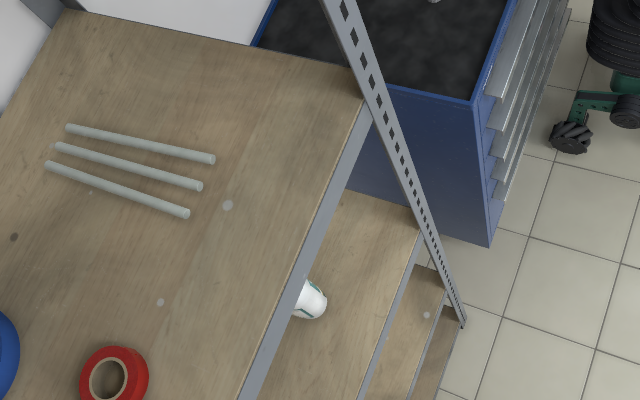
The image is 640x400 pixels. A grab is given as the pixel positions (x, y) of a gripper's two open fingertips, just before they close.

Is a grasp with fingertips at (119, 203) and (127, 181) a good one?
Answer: Yes

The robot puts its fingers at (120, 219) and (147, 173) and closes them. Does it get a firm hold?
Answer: No

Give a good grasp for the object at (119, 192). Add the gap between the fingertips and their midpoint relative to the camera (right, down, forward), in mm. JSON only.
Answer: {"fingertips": [[109, 200], [119, 177]], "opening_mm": 28, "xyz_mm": [-223, -12, 664]}

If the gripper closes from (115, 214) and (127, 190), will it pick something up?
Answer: No

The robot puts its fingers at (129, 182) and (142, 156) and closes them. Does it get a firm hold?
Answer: Yes

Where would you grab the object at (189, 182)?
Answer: [[116, 177], [128, 154]]

